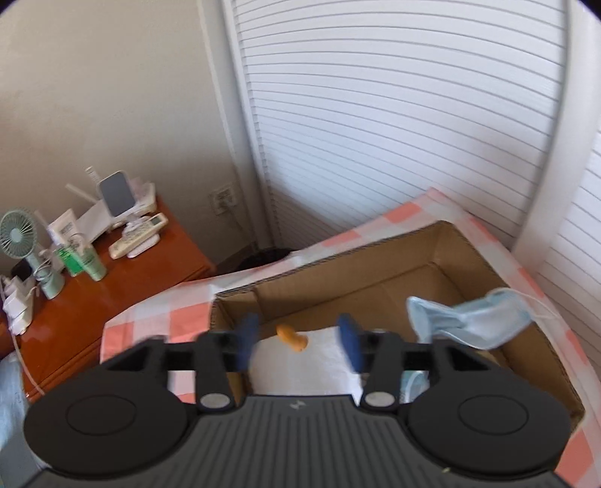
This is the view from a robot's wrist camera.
Q: Find the distance between the surface at (108, 259) and the camera. (in centimeters) Reply in plain English.
A: Roughly 49.5 centimetres from the viewpoint.
Q: Range to the surface at (290, 309) in centimeters? Reply in plain English.
A: The surface at (290, 309) sits about 28.3 centimetres away.
Q: Please tell me the depth of the surface at (275, 286) as seen from the camera. (in centimeters) Reply in plain English.
A: 25.5 centimetres or so.
Q: How far away from the viewer does the surface at (510, 347) sit in centimeters? Reply in plain English.
A: Approximately 19.6 centimetres.
Q: farther from camera: the surface at (224, 162) or the surface at (467, 117)? Reply in plain English.
A: It would be the surface at (224, 162).
Q: Estimate depth: the surface at (155, 48). (in centimeters) Reply in plain English.
A: The camera is 50.7 centimetres from the surface at (155, 48).
